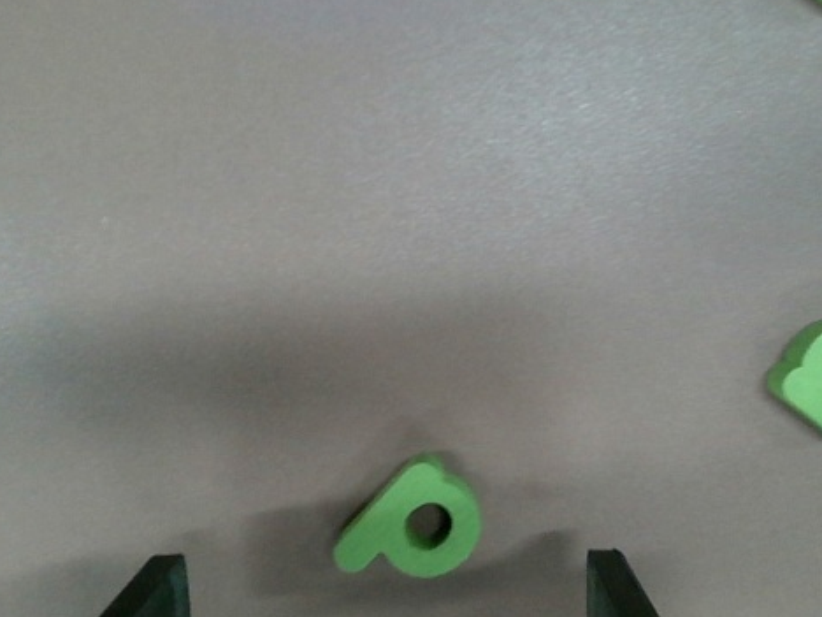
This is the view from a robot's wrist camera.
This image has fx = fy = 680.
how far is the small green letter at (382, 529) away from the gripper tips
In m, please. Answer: 0.016
